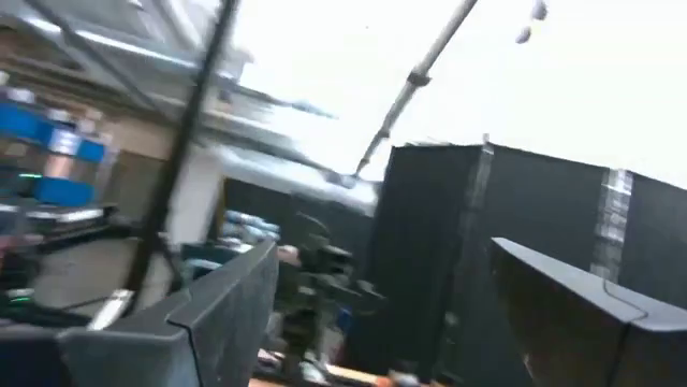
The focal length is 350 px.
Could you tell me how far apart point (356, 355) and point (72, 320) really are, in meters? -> About 1.17 m.
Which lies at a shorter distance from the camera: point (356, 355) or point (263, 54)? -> Point (356, 355).
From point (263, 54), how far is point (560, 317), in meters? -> About 3.46 m.
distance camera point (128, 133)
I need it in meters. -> About 4.29 m.
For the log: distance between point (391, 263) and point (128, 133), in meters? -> About 4.10 m.
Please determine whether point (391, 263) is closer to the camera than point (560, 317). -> Nope.
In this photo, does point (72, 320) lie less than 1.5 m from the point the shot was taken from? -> Yep.
